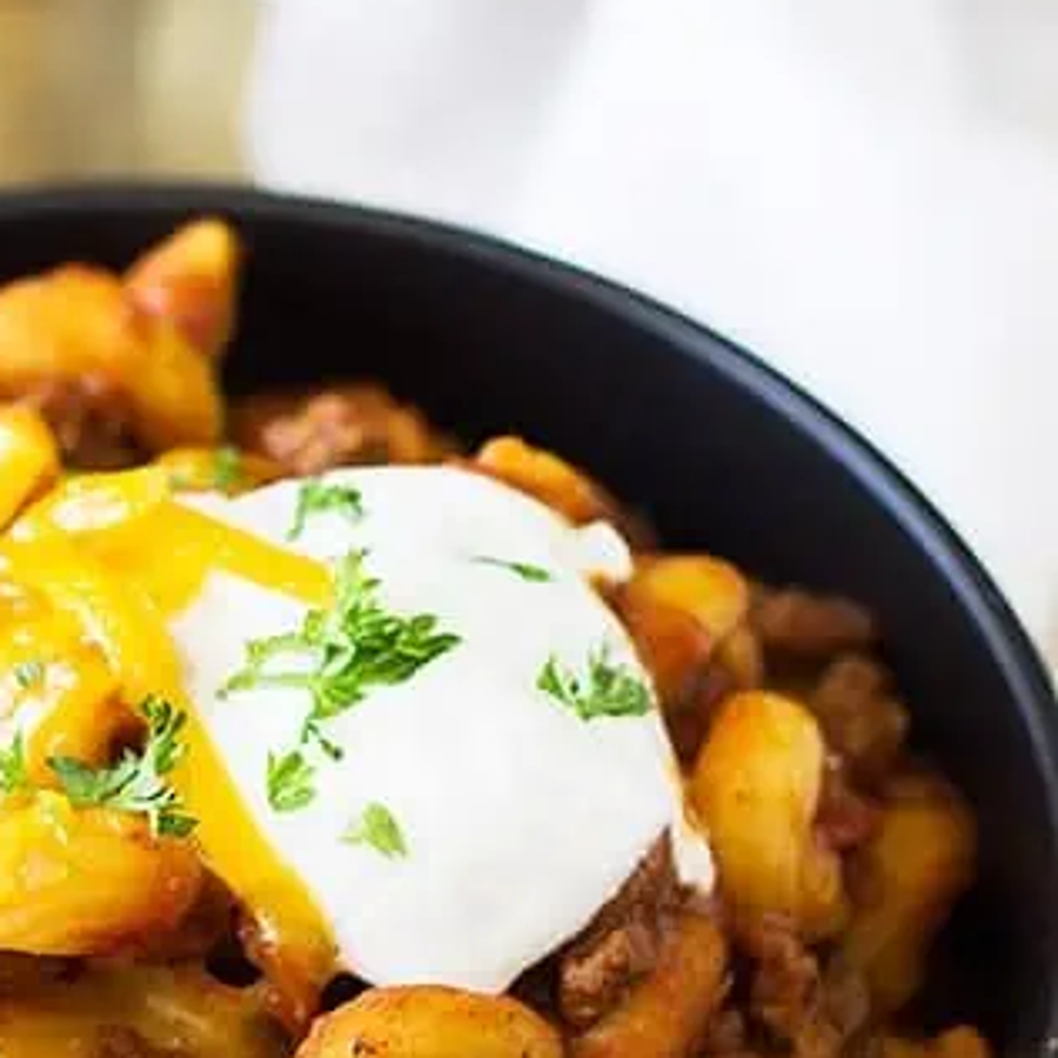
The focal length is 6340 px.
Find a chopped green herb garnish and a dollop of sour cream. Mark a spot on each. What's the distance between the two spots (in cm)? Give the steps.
Chopped green herb garnish: pixel (343, 651), depth ≈ 45.0 cm
Dollop of sour cream: pixel (440, 721), depth ≈ 45.0 cm
Offset in the image plane ≈ 0.8 cm
Depth offset = 45.0 - 45.0 = 0.0 cm
Straight-line distance = √(offset in the image plane² + depth offset²) = √(0.8² + 0.0²) = 0.8 cm
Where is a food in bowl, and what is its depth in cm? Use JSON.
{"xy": [155, 959], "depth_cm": 45.1}
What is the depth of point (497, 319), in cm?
51.7
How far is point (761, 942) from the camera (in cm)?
46.5
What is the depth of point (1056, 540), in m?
0.551
